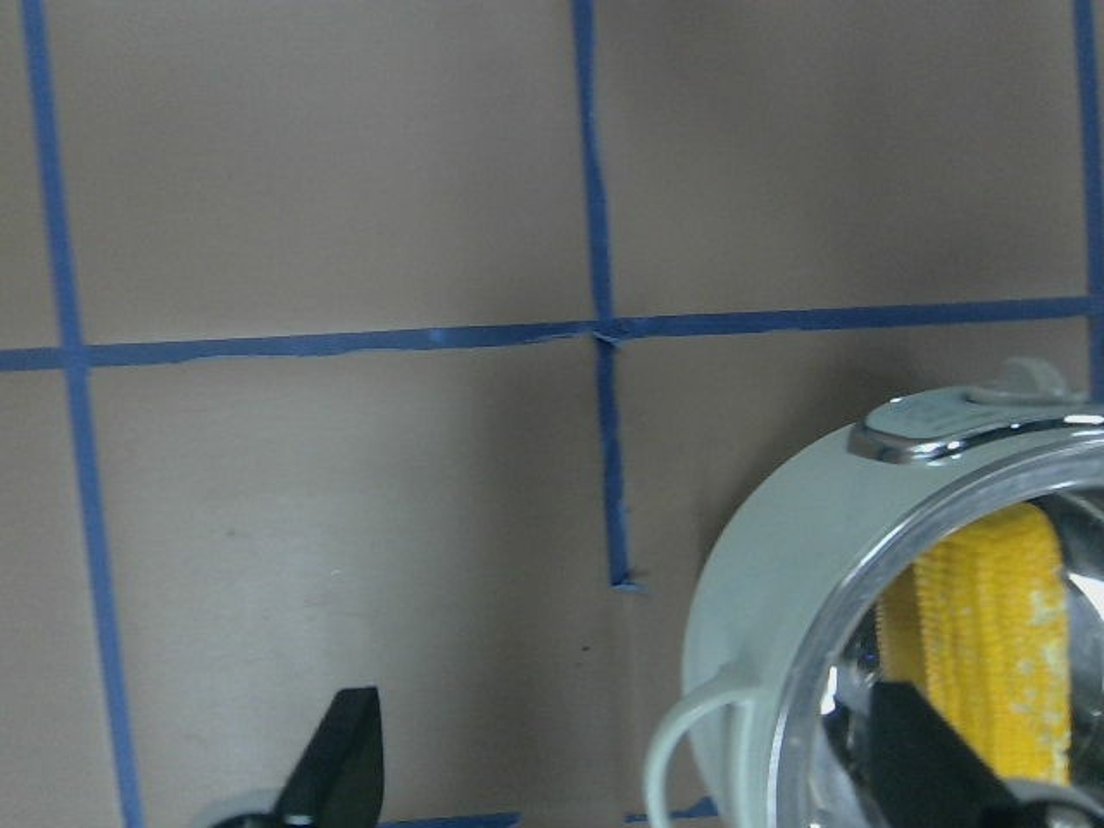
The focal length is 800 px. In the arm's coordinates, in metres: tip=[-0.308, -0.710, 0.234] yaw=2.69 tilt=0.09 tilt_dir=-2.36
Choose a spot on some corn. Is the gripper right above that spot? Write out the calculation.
Corn: at (972, 620)
Where the gripper would land: (571, 519)
Error right in the image ≈ 0.162 m
Error up in the image ≈ -0.034 m
Image right, in the arm's axes = (cos(yaw), sin(yaw)) = (cos(2.69), sin(2.69)) = (-0.900, 0.436)
Image up, in the arm's axes = (-sin(yaw), cos(yaw)) = (-0.436, -0.900)
Move = error right × image right + error up × image up = 0.162 × (-0.900, 0.436) + (-0.034) × (-0.436, -0.900) = (-0.131, 0.101) m
Goal = tip + move = (-0.308, -0.710) + (-0.131, 0.101) = (-0.439, -0.609) m
Length of the move = √((-0.131)² + 0.101²) = 0.165 m
Lined up (within 0.02 m)? 0.165 ≥ 0.02, so no
